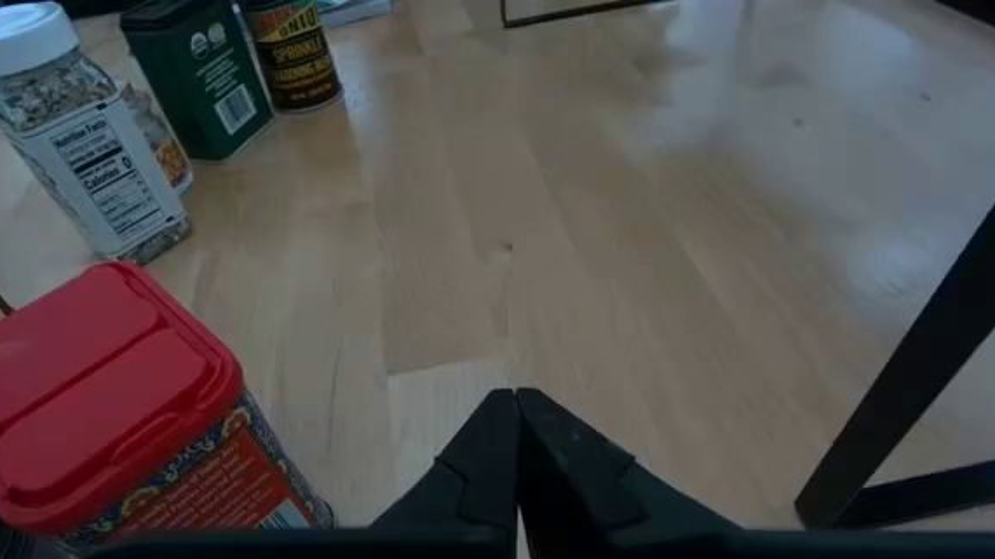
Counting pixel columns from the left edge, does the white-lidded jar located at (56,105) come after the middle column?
No
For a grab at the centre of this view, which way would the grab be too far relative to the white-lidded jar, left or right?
Right
